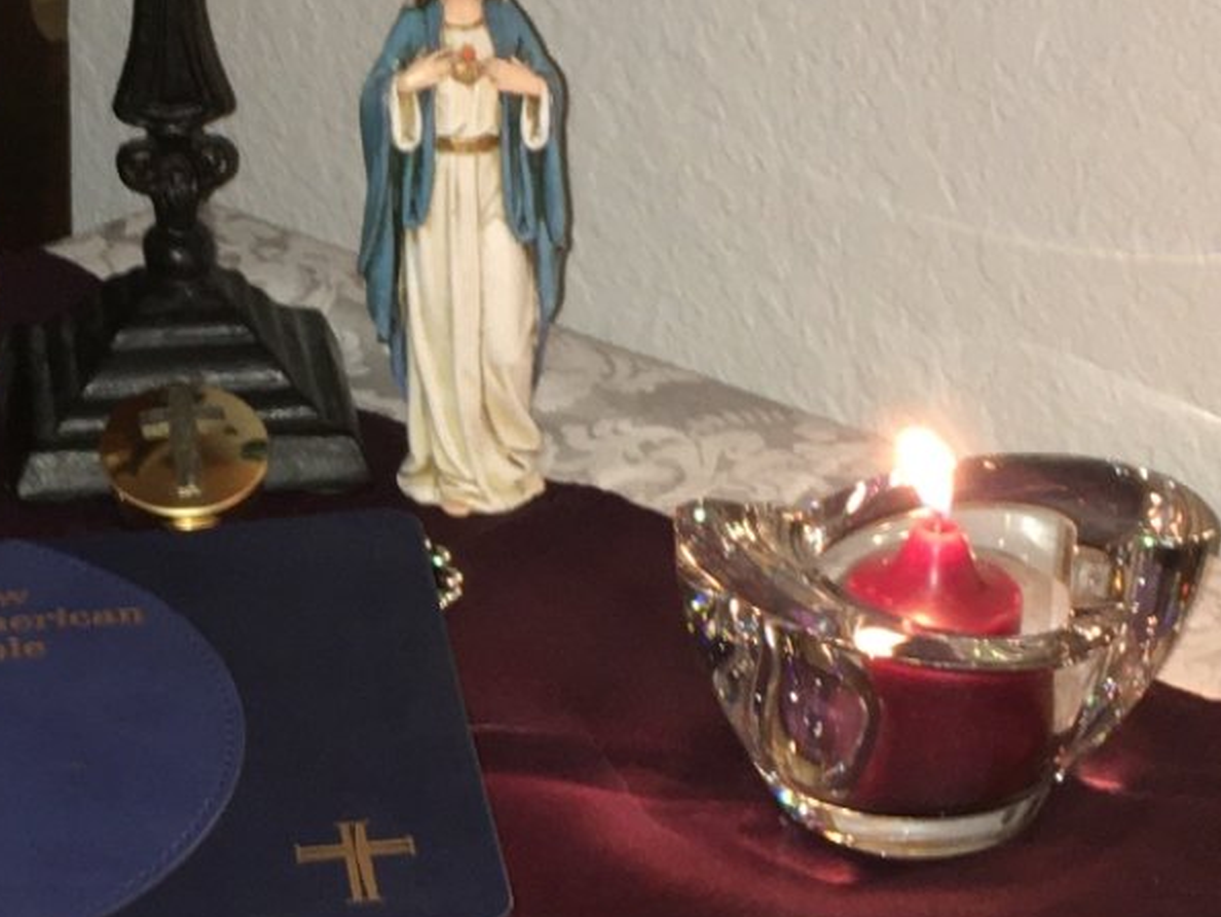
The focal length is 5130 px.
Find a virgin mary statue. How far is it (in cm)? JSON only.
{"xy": [463, 216], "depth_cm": 94.3}
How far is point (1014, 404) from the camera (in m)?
1.005
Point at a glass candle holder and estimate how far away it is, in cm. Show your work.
Pixel: (919, 687)
Edges: (720, 702), (1205, 568)
Span in pixels = √((1205 - 720)² + (702 - 568)²) = 503 px
Actual span ≈ 8.5 cm
Depth = focal length × actual span / span in pixels = 5130 × 8.5 / 503 = 86.7 cm
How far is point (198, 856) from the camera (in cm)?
81.1
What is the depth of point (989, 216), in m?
0.992
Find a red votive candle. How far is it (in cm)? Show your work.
Pixel: (948, 708)
Edges: (948, 455), (958, 815)
Span in pixels = √((958 - 948)² + (815 - 455)²) = 360 px
Actual span ≈ 6.0 cm
Depth = focal length × actual span / span in pixels = 5130 × 6.0 / 360 = 85.5 cm
